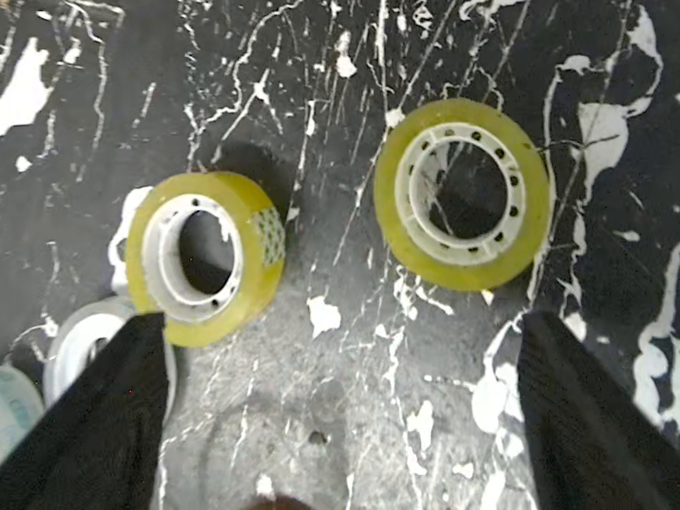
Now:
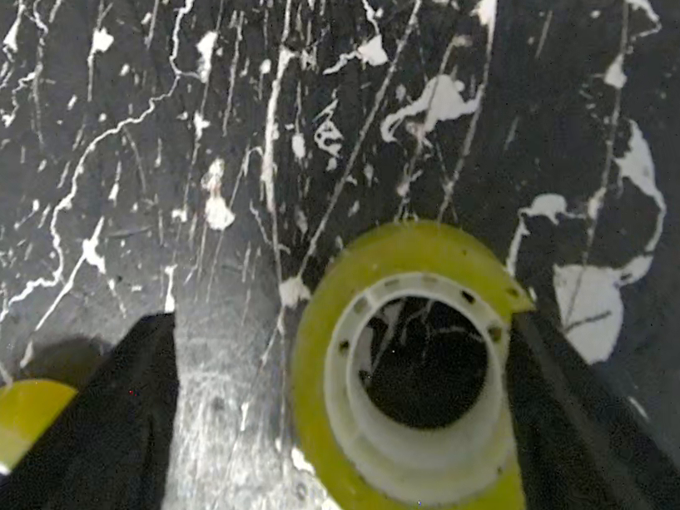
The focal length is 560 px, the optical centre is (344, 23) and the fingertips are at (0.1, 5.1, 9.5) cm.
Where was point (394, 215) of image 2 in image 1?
[466, 68]
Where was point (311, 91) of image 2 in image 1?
out of view
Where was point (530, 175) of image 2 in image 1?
[565, 42]
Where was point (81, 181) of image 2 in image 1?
[254, 45]
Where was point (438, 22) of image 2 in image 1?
out of view
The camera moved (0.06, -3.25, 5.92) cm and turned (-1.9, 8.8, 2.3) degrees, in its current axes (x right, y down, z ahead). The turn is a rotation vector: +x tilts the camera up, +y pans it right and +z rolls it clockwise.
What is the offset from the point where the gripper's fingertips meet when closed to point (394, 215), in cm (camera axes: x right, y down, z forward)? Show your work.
Match in image 1: (466, 68)
Lens distortion: small
Corrected for the turn = (466, 68) rotated by (1.9, -8.8, -2.3) degrees = (379, 45)
Shift in y = 45 − 215 = -170 px
Pixels from centre = 45 − 23 = 22 px
Depth = (focal length × move down − pixels from centre × move ahead) ÷ shift = (560 × (-3.25) − 22 × 5.92) ÷ (-170) = (-1820 − 130.24) ÷ (-170) = -1950.24 ÷ (-170) = 11.5 cm
Right of the camera ≈ 1.0 cm
Down from the camera ≈ 3.7 cm
Offset = (right, down, depth) − fingertips = (1.0, 3.7, 11.5) − (0.1, 5.1, 9.5) = (0.9, -1.4, 2.0) cm
Would the fingertips close on that exact spot? no
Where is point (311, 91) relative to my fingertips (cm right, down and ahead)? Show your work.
Match in image 1: out of view, so can't triangulate
Depth by eye ≈ 12.9 cm
Right of the camera = (x − centre x) × depth ÷ focal length = (311 − 344) × 12.9 ÷ 560 = -0.8 cm
Down from the camera = (y − centre y) × depth ÷ focal length = (91 − 23) × 12.9 ÷ 560 = 1.6 cm
Offset = (right, down, depth) − fingertips = (-0.8, 1.6, 12.9) − (0.1, 5.1, 9.5) = (-0.9, -3.5, 3.4) cm
Would the fingertips close on that exact spot? no
